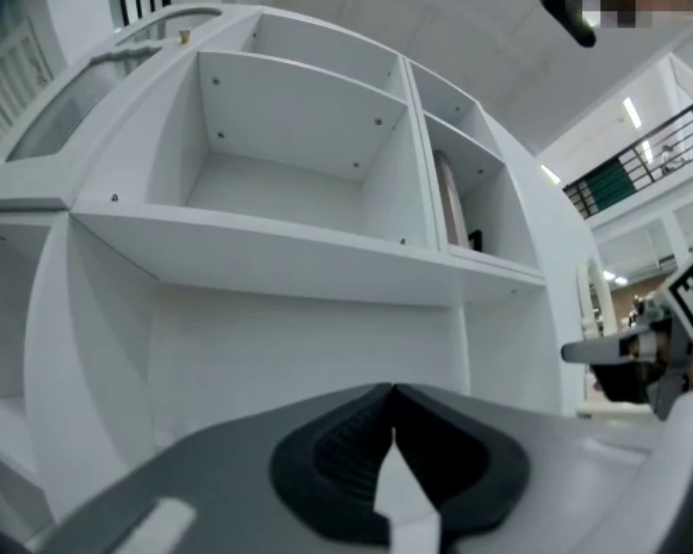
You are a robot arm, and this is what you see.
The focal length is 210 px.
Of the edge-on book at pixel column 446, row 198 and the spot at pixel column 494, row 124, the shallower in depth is the edge-on book at pixel column 446, row 198.
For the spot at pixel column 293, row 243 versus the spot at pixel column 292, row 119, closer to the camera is the spot at pixel column 293, row 243.
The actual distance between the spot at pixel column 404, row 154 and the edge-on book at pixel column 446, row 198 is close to 5 inches.
